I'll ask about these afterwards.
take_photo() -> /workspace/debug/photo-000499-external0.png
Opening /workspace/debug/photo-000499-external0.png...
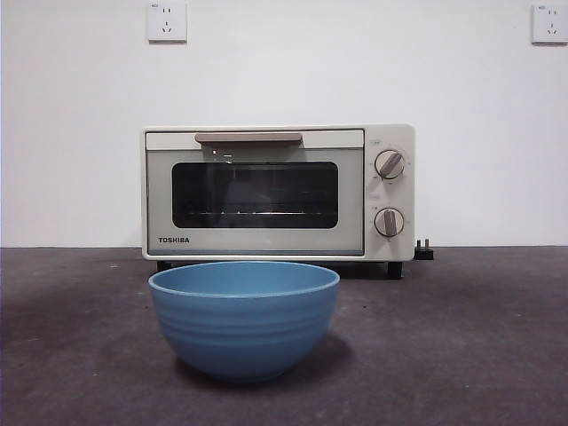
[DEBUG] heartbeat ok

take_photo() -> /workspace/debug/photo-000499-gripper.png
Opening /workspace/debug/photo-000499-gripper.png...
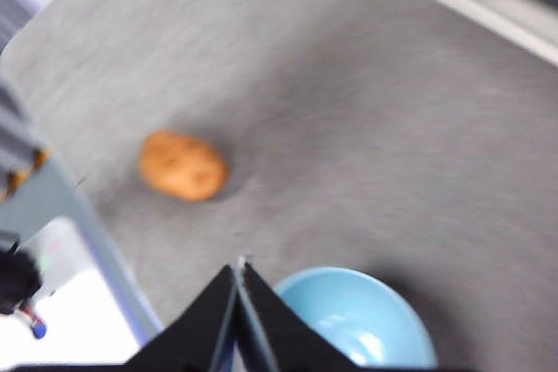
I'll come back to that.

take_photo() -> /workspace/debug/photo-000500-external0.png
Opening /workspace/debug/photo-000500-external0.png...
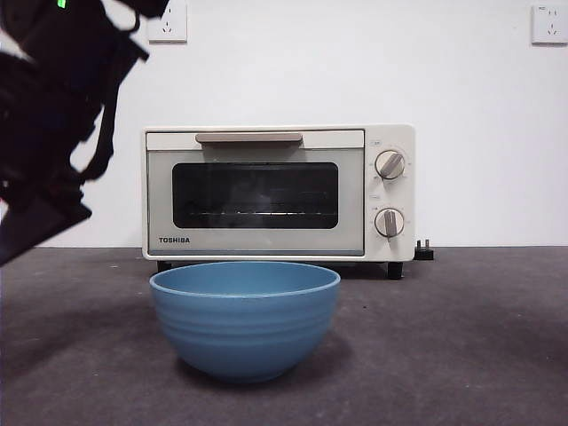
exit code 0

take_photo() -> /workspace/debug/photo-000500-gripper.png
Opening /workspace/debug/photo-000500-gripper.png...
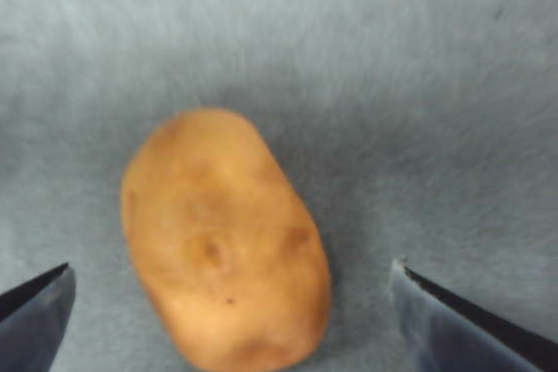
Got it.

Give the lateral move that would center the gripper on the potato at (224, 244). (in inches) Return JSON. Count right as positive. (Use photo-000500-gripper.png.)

{"right_in": -0.2}

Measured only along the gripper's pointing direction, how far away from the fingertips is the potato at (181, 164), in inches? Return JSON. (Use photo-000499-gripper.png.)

{"value_in": 11.2}

